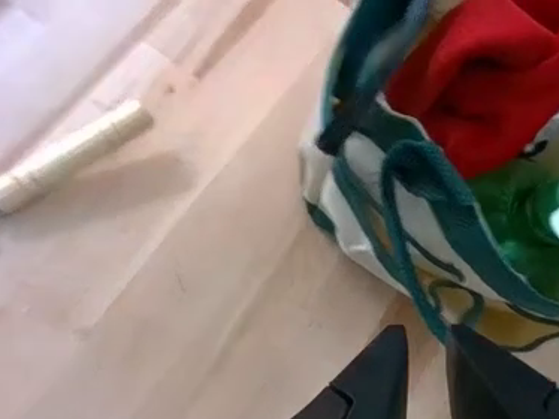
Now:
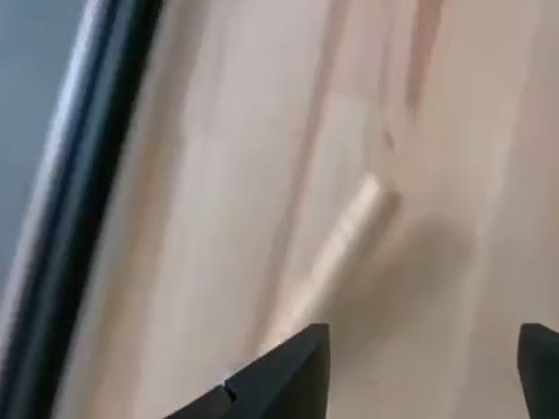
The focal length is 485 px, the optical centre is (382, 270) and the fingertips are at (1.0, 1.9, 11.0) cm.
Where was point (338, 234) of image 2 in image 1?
[94, 124]
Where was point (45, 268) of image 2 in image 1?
out of view
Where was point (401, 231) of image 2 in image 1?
[146, 151]
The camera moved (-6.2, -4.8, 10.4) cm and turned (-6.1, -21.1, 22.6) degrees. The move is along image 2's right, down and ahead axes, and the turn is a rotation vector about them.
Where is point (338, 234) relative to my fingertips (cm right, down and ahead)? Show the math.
Same point in image 1: (94, 124)
Lens distortion: small
Corrected for the turn = (94, 124) rotated by (6.1, 21.1, -22.6) degrees = (255, 169)
Parallax in x = 255 - 338 = -83 px
Pixels from centre = 255 - 382 = -127 px
Depth = (focal length * move right - pixels from centre * move ahead) / parallax = (485 * (-6.2) - (-127) * 10.4) / (-83) = (-3007 - (-1320.8)) / (-83) = -1686.2 / (-83) = 20.3 cm
Right of the camera = (x - centre x) * depth / focal length = (338 - 382) * 20.3 / 485 = -1.8 cm
Down from the camera = (y - centre y) * depth / focal length = (234 - 270) * 20.3 / 485 = -1.5 cm
Offset = (right, down, depth) - fingertips = (-1.8, -1.5, 20.3) - (1.0, 1.9, 11.0) = (-2.8, -3.4, 9.3) cm
Is that point where the fingertips would close? no
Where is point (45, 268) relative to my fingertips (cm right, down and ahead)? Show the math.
Same point in image 1: out of view, so can't triangulate
Depth ≈ 22.2 cm
Right of the camera ≈ -15.6 cm
Down from the camera ≈ -0.1 cm
Offset = (right, down, depth) - fingertips = (-15.6, -0.1, 22.2) - (1.0, 1.9, 11.0) = (-16.6, -2.0, 11.2) cm
Is that point where the fingertips would close? no
